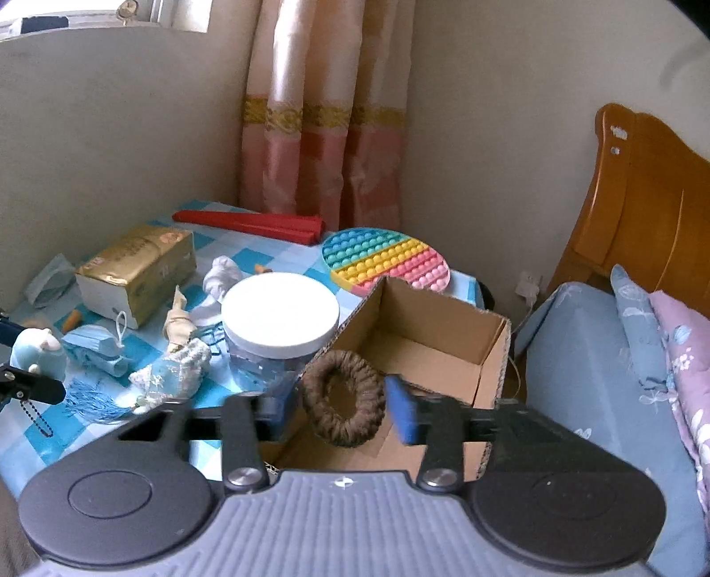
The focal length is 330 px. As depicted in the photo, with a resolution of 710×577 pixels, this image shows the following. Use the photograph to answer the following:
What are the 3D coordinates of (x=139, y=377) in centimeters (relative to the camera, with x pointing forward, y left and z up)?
(22.9, 17.1, -6.1)

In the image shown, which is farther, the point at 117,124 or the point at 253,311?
the point at 117,124

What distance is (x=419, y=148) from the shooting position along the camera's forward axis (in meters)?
1.005

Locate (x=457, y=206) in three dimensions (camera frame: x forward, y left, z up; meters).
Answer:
(1.060, -0.384, 0.338)

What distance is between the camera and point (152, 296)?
0.316m

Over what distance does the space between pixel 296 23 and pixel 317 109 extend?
199mm

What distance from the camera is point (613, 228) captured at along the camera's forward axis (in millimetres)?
721

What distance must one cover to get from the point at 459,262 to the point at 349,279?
857mm

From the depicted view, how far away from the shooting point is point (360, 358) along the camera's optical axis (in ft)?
0.517

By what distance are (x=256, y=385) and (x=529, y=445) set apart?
0.231 m

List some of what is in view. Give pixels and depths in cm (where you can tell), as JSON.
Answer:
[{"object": "brown scrunchie", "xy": [343, 397]}, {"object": "open cardboard box", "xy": [444, 329], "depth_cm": 32.0}]

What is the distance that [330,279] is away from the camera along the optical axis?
433 mm

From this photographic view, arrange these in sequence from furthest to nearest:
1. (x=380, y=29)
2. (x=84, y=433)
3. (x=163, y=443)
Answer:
(x=380, y=29) → (x=84, y=433) → (x=163, y=443)

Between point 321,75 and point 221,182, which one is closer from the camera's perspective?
point 321,75

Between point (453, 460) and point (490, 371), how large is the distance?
235 mm

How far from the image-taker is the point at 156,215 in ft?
1.713

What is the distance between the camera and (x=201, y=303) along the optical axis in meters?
0.337

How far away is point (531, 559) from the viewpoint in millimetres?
34
